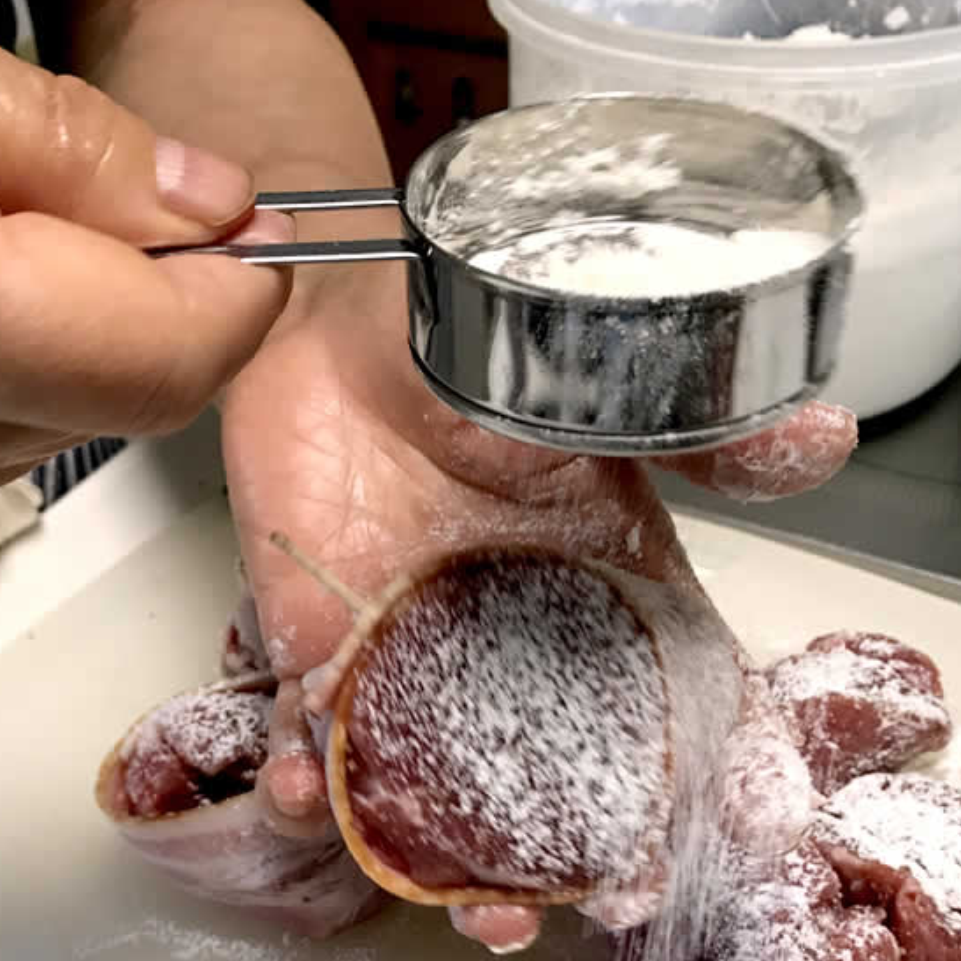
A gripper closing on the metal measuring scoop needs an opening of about 6.3 cm.
